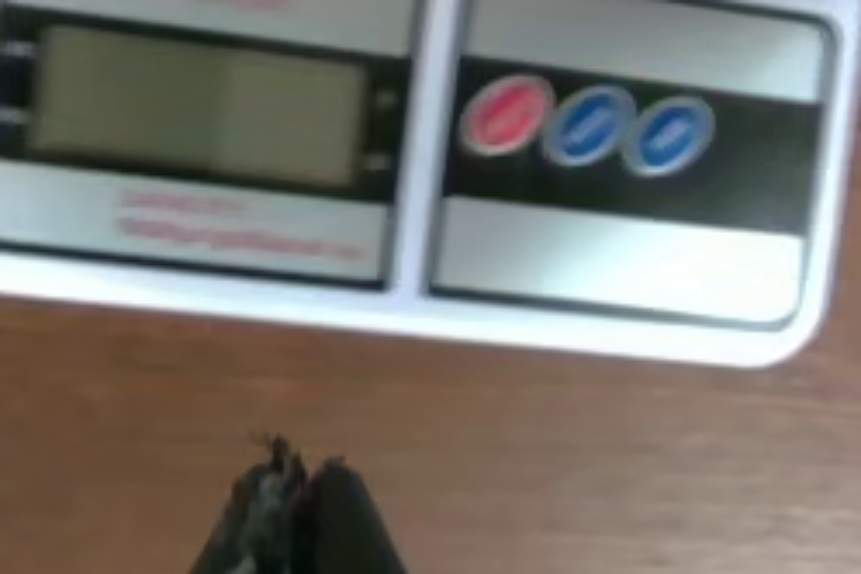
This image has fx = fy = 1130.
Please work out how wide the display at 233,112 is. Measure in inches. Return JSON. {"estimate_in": 0.8}
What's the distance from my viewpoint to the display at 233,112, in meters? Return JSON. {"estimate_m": 0.182}
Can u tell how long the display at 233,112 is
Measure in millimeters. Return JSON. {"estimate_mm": 52}
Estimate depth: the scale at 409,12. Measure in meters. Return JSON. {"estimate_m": 0.186}
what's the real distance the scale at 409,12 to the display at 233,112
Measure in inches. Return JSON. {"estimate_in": 1.3}
